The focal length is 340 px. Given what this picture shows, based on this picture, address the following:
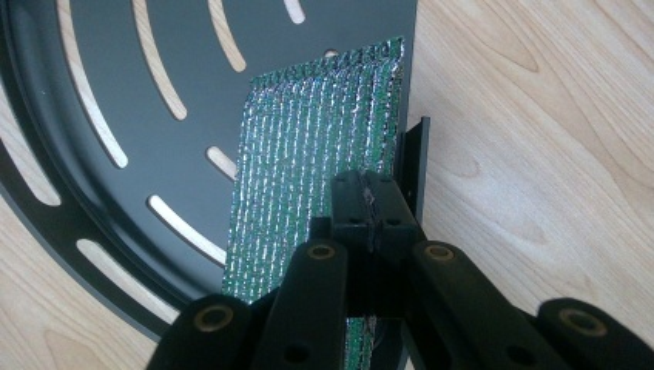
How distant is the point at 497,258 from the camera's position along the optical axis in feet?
0.583

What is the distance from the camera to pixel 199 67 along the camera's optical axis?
0.178m

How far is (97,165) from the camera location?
17.6 cm

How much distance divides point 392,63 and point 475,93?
0.084 metres

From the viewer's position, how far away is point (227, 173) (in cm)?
17.7

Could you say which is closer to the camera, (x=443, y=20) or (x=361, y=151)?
(x=361, y=151)

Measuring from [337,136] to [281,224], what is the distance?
0.050 meters

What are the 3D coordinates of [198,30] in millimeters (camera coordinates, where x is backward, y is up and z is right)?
(-178, 82, -68)

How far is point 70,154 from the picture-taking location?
17.5 cm

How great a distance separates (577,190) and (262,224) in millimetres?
167

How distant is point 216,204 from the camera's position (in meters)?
0.176

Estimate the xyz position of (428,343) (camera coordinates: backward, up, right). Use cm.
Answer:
(-6.5, -3.1, 2.0)

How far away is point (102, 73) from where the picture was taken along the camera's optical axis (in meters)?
0.177

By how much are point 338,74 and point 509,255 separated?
0.130m

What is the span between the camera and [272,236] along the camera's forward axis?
16.0cm

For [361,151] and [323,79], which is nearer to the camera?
[361,151]

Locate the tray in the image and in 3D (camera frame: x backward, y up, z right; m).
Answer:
(99, 79), at (-0.177, 0.056, -0.121)

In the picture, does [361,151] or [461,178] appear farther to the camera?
[461,178]
